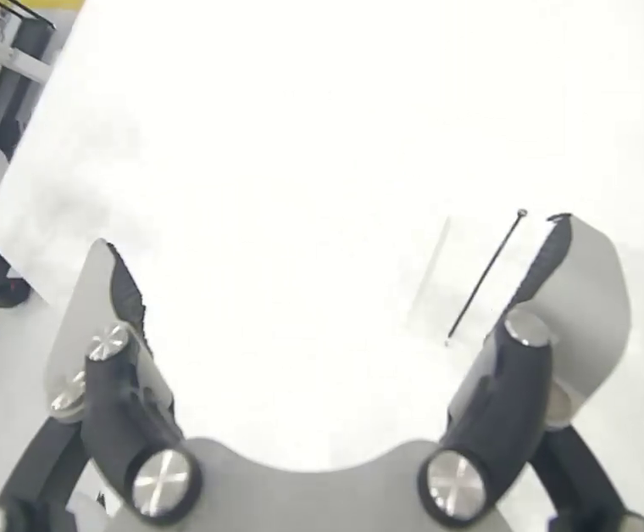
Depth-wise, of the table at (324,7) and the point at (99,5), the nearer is the table at (324,7).
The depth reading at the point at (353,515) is 60 mm.
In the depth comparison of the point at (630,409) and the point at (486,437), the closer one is the point at (486,437).
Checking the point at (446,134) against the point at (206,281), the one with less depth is the point at (446,134).
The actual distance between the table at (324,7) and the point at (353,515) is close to 419 mm.
